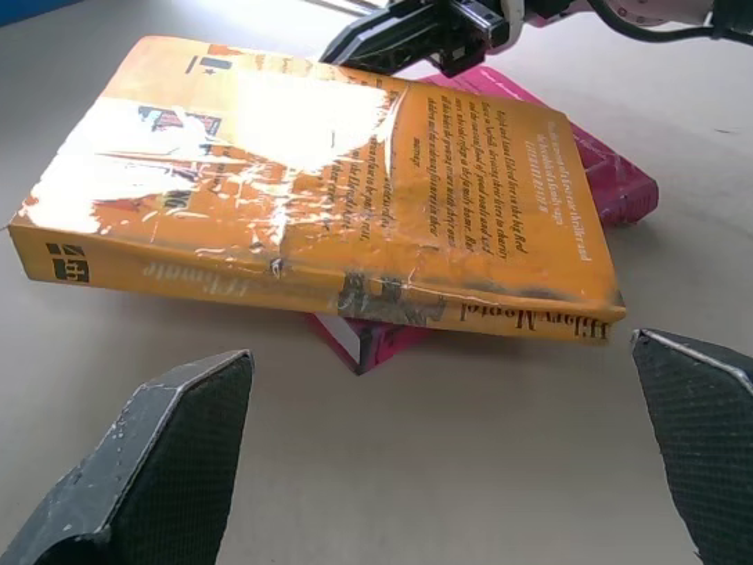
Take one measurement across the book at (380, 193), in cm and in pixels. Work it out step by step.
True size ≈ 22.1 cm
Opposite edges: (57, 152), (599, 221)
Size in pixels = √((599 - 57)² + (221 - 152)²) = 546 px
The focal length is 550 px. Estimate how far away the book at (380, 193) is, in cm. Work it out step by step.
Distance from the camera = focal length × true size / size in pixels = 550 × 22.1 / 546 = 22.3 cm
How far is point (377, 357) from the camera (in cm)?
22.9
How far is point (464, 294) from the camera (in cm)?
19.7
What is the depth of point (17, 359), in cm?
20.9
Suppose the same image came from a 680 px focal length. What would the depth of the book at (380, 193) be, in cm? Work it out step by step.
Distance from the camera = focal length × true size / size in pixels = 680 × 22.1 / 546 = 27.5 cm
